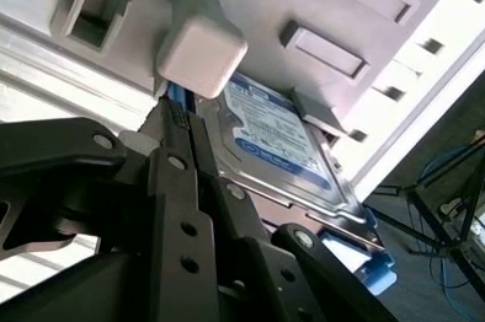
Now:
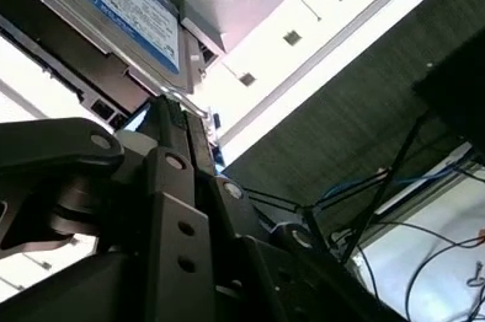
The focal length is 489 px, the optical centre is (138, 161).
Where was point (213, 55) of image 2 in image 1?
[335, 137]
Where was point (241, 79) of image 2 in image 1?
[352, 135]
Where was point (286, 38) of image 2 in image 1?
[388, 94]
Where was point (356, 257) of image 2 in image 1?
[473, 226]
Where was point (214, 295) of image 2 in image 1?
on the gripper
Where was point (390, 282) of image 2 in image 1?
out of view
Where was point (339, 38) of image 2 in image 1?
[439, 85]
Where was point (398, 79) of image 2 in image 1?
hidden
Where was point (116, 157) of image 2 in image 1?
on the gripper
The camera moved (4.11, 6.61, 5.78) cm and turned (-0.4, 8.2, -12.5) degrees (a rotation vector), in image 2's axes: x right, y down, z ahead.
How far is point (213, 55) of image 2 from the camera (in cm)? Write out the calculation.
Same point in image 1: (335, 137)
Lens distortion: small
Without the rotation = (335, 137) rotated by (0.4, -8.2, 12.5) degrees = (259, 169)
Disparity in y = 169 − 55 = 114 px
Pixels from centre = 169 − 161 = 8 px
Depth = (focal length × move down − pixels from centre × move ahead) / disparity = (489 × 6.61 − 8 × 5.78) / 114 = (3232.29 − 46.24) / 114 = 3186.05 / 114 = 27.9 cm
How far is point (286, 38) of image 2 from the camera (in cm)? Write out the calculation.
Same point in image 1: (388, 94)
Lens distortion: small
Without the rotation = (388, 94) rotated by (0.4, -8.2, 12.5) degrees = (314, 140)
Disparity in y = 140 − 38 = 102 px
Pixels from centre = 140 − 161 = -21 px
Depth = (focal length × move down − pixels from centre × move ahead) / disparity = (489 × 6.61 − (-21) × 5.78) / 102 = (3232.29 − (-121.38)) / 102 = 3353.67 / 102 = 32.9 cm
